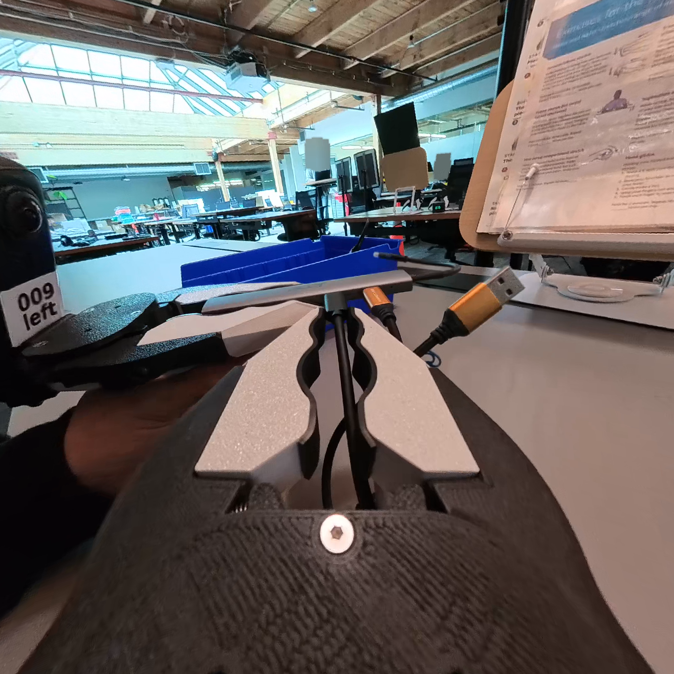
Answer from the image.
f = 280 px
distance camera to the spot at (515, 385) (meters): 0.262
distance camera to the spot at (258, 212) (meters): 4.442
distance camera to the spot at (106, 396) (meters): 0.154
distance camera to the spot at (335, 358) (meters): 0.343
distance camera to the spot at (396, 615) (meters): 0.041
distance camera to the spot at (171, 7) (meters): 3.901
